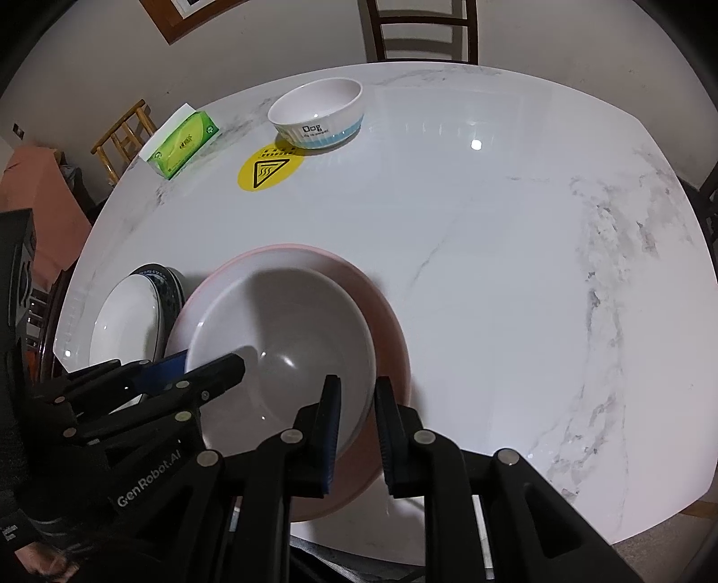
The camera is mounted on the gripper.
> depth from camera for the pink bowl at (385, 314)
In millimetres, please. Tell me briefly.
Roughly 126 mm.
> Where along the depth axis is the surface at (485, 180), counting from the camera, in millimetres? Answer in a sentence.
The surface at (485, 180) sits about 234 mm away.
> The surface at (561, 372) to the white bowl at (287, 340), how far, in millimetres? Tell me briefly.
About 204 mm.
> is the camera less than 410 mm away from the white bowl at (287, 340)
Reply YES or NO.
YES
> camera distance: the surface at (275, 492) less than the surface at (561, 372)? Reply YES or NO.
YES
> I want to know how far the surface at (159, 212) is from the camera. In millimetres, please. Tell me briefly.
349 mm from the camera.
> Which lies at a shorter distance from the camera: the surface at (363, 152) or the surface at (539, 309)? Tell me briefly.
The surface at (539, 309).
